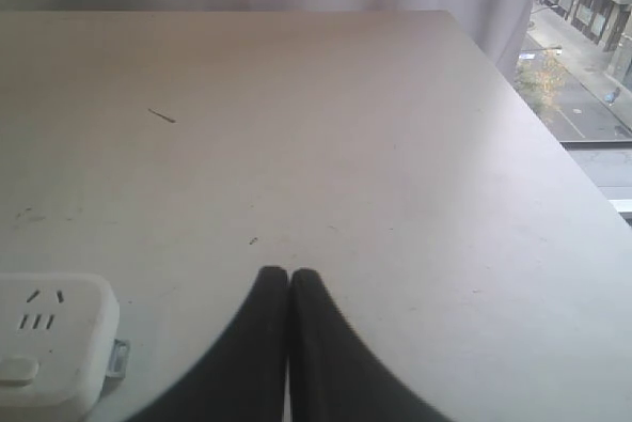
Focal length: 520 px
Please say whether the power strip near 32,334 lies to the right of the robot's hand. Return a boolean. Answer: False
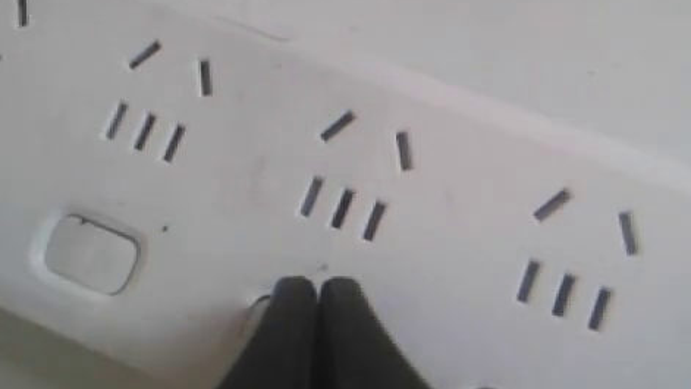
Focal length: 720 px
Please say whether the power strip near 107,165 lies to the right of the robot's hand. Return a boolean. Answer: False
